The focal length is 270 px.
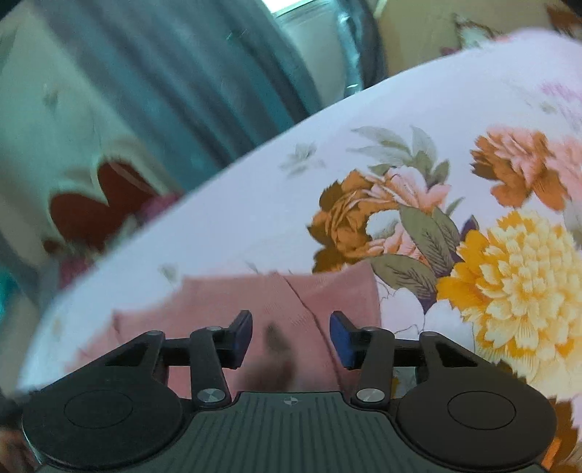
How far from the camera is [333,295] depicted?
186mm

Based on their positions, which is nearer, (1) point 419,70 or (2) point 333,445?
(2) point 333,445

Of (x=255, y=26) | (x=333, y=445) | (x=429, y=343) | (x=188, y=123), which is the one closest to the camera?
(x=333, y=445)

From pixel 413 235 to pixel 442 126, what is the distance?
0.475ft

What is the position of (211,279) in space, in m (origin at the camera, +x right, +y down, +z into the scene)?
(-0.077, 0.026, 0.264)

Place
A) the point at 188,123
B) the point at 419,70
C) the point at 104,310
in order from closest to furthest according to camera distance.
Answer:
the point at 419,70
the point at 104,310
the point at 188,123

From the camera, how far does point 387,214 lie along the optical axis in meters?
0.208

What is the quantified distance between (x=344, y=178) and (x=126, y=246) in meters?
0.460

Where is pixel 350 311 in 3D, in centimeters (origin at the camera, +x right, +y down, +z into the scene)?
(4.0, 3.8, 17.2)

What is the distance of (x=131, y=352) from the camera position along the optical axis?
7.5cm

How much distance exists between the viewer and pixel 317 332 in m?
0.164

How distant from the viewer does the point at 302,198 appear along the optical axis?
10.78 inches

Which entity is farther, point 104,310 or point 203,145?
point 203,145

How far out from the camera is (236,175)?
0.387 metres

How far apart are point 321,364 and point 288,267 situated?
0.323 ft

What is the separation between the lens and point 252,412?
5.3 centimetres

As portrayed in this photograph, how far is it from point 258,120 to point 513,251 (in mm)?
1156

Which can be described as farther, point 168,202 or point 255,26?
point 168,202

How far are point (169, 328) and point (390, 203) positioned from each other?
243 millimetres

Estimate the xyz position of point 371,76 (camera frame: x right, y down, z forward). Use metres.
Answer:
(0.330, -0.715, 0.898)

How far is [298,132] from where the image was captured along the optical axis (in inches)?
14.27

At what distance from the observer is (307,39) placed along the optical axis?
0.877m

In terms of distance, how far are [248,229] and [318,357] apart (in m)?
0.174
